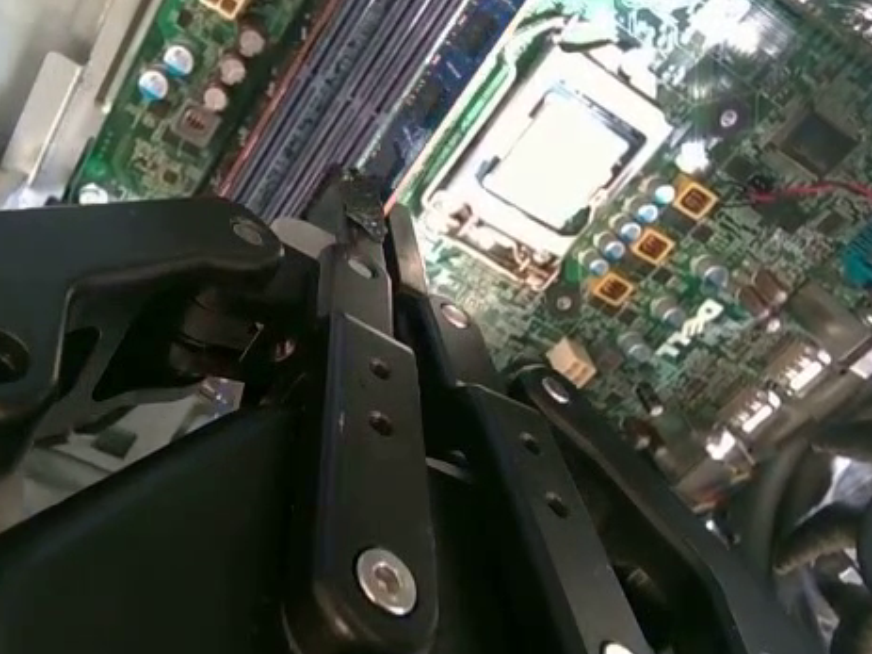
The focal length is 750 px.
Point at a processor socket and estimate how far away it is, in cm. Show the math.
Location: (556, 155)
Opposite edges: (470, 253), (616, 76)
Span in pixels = √((616 − 470)² + (253 − 76)²) = 229 px
Physical span ≈ 6.7 cm
Depth = focal length × physical span / span in pixels = 750 × 6.7 / 229 = 21.9 cm
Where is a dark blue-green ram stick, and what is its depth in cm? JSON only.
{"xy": [494, 10], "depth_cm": 19.9}
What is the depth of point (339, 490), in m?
0.070
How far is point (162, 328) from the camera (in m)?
0.105
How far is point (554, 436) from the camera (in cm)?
9.9
